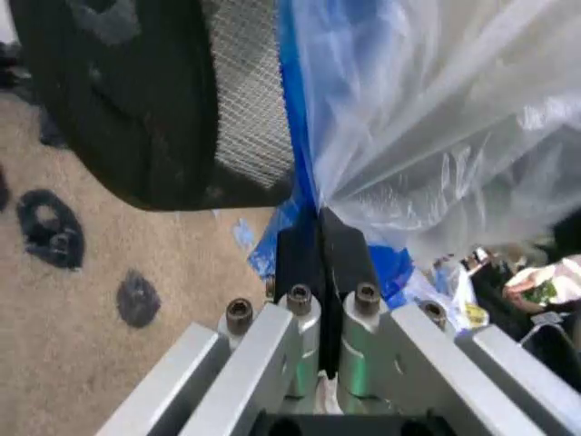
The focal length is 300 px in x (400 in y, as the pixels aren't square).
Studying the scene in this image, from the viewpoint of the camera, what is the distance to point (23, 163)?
0.362 meters

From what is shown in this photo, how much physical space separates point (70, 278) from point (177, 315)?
0.494 feet

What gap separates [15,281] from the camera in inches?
12.23

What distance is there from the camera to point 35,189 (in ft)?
1.186

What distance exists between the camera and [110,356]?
355 millimetres

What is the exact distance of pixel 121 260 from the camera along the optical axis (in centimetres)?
41.8

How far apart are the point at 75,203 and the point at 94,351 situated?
155 millimetres

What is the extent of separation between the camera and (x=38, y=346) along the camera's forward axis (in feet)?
0.996

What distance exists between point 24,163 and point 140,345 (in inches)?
8.75

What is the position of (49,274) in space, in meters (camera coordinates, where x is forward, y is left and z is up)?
(0.337, 0.277, -0.048)

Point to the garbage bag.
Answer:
[436,127]

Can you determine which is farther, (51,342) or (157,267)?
(157,267)

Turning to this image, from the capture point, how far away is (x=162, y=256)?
0.481m

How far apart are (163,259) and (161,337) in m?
0.100

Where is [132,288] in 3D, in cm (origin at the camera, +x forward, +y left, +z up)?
(41.5, 22.2, -7.4)

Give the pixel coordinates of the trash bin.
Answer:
(136,101)

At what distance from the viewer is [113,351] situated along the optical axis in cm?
36.1

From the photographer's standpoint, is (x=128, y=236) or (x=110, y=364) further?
(x=128, y=236)

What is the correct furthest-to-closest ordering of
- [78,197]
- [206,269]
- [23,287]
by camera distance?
[206,269] → [78,197] → [23,287]
